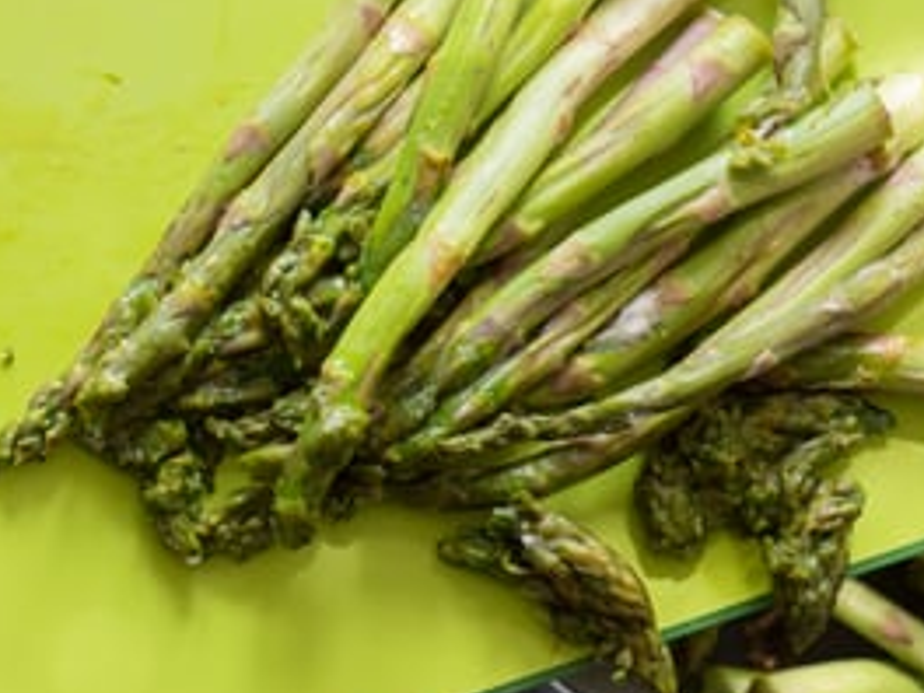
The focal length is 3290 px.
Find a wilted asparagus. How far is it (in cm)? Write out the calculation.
Position in the image: (764, 495)
Opposite edges: (712, 404), (831, 610)
Size in the image = sqrt((831 - 712)^2 + (610 - 404)^2) = 238 px
Real size: about 4.9 cm
Depth = focal length * real size / size in the image = 3290 * 4.9 / 238 = 67.7 cm
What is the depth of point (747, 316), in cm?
67.0
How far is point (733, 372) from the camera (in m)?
0.664
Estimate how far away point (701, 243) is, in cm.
67.1
